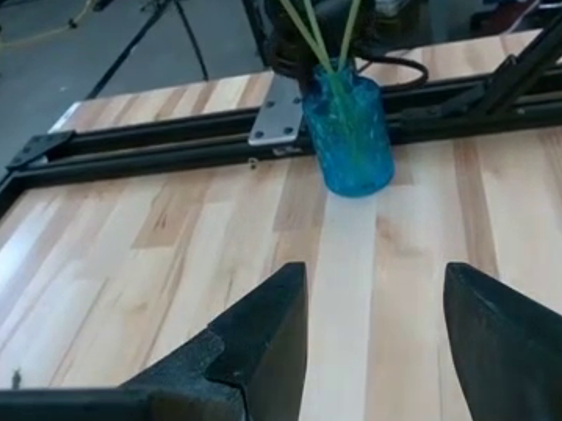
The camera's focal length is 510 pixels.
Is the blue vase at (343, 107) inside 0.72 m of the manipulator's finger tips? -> Yes
